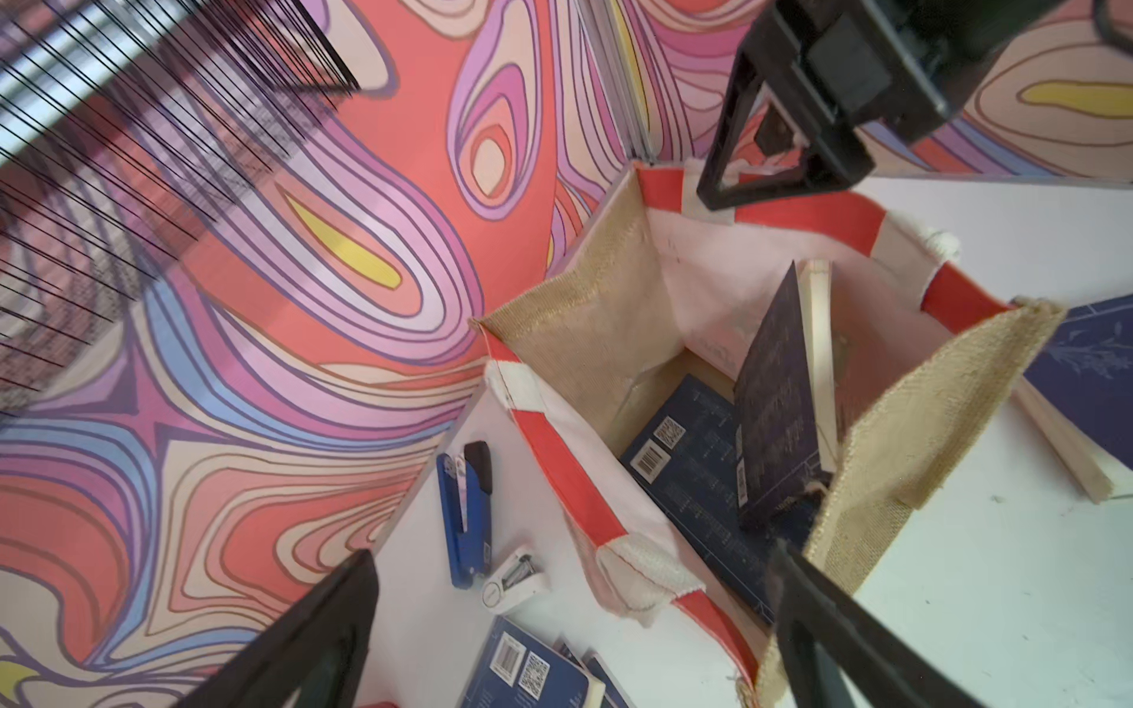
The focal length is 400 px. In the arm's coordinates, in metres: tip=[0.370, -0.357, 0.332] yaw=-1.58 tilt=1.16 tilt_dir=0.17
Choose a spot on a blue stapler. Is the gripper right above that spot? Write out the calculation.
Blue stapler: pixel (467, 514)
Spot straight below the gripper: (654, 612)
Error right in the image ≈ -0.250 m
Error up in the image ≈ 0.118 m
Image right, in the arm's axes = (cos(yaw), sin(yaw)) = (cos(-1.58), sin(-1.58)) = (-0.009, -1.000)
Image up, in the arm's axes = (-sin(yaw), cos(yaw)) = (1.000, -0.009)
Move = error right × image right + error up × image up = -0.250 × (-0.009, -1.000) + 0.118 × (1.000, -0.009) = (0.120, 0.249) m
Target = tip + move = (0.370, -0.357) + (0.120, 0.249) = (0.490, -0.108) m
Distance to move = √(0.120² + 0.249²) = 0.276 m
Lined up (within 0.02 m)? 0.276 ≥ 0.02, so no
